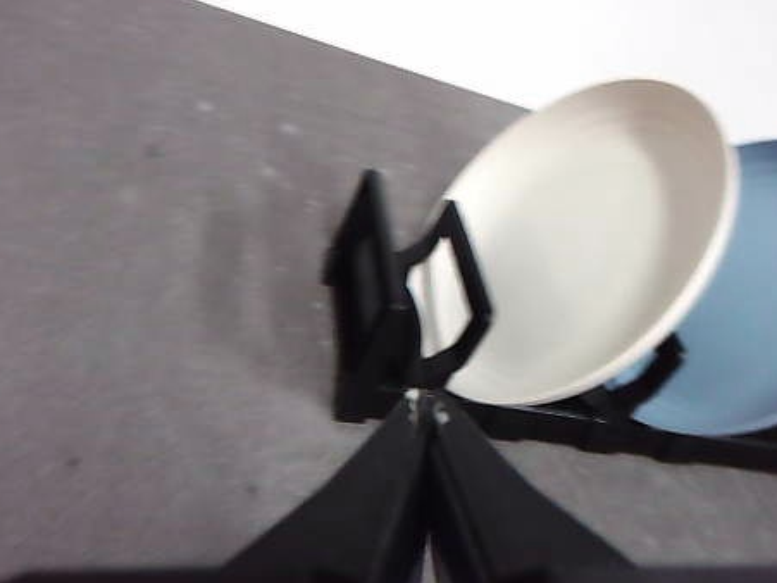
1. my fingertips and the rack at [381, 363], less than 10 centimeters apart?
No
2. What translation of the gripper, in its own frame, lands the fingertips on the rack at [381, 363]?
2.2 centimeters to the left; 10.9 centimeters down; 22.4 centimeters forward
